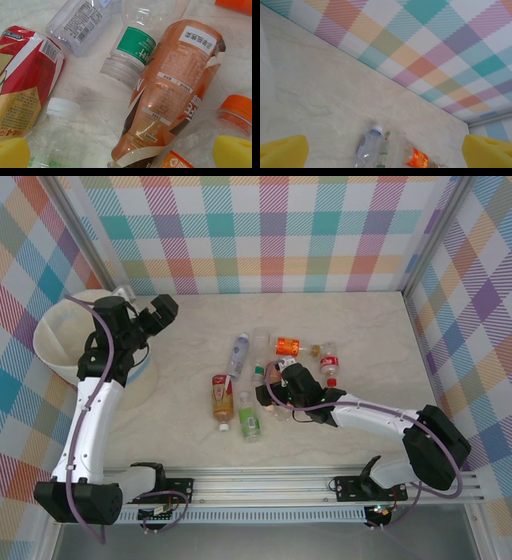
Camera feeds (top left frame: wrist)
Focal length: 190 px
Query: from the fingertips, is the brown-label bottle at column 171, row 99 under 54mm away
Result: No
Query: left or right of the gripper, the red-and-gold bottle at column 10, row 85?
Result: left
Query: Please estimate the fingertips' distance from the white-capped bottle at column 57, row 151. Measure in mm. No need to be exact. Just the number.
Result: 111
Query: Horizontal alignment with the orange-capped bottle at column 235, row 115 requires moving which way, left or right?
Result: right
